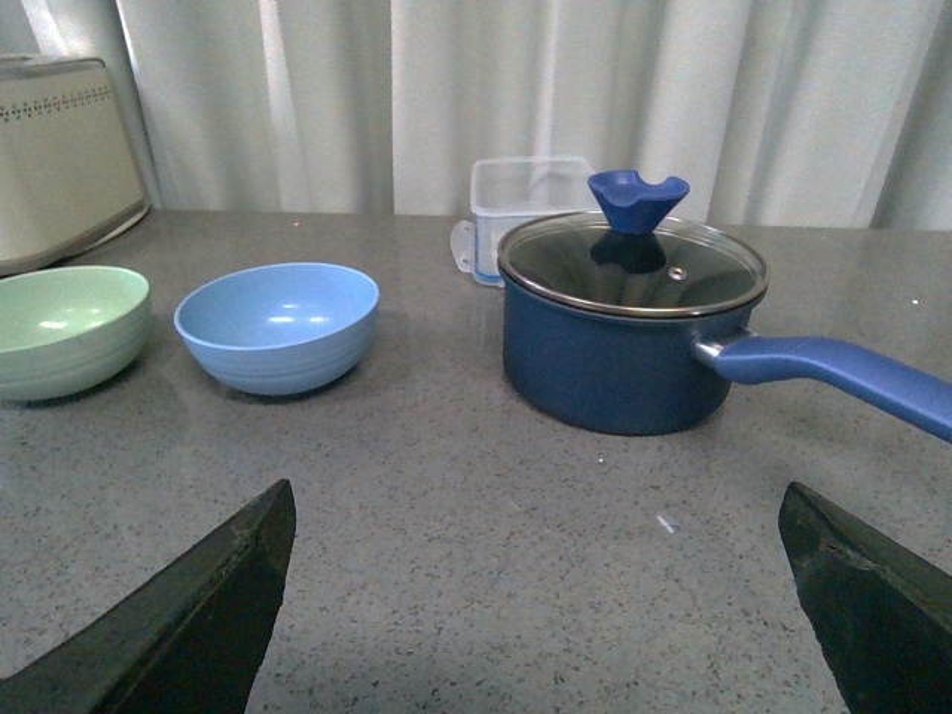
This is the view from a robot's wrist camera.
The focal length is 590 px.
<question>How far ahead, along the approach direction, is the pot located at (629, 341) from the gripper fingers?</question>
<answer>~211 mm.</answer>
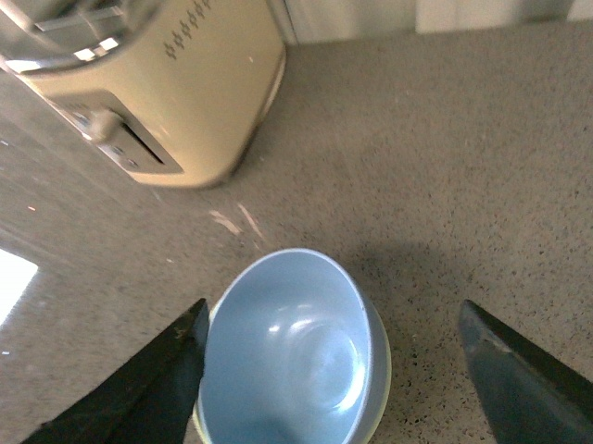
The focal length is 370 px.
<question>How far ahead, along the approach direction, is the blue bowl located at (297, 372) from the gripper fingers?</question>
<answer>~110 mm.</answer>
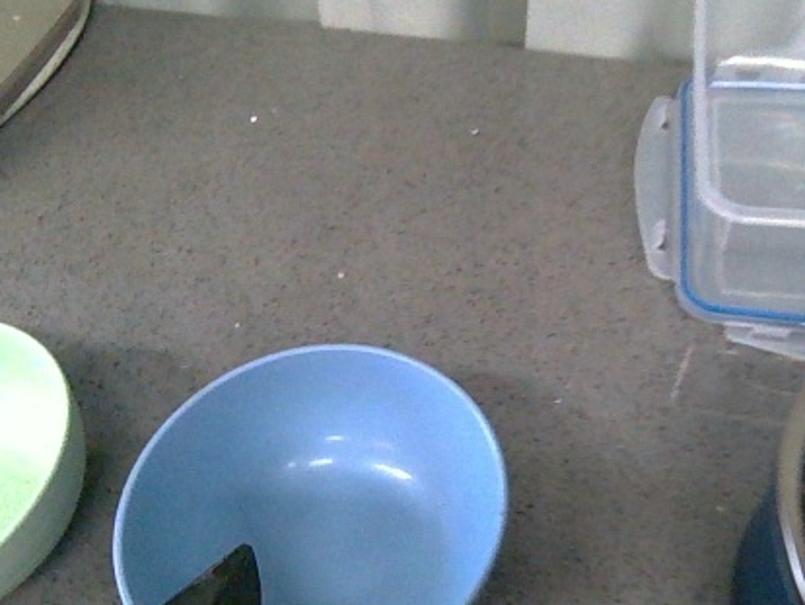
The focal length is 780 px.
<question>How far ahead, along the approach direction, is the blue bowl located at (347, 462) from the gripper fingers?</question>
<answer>~193 mm.</answer>
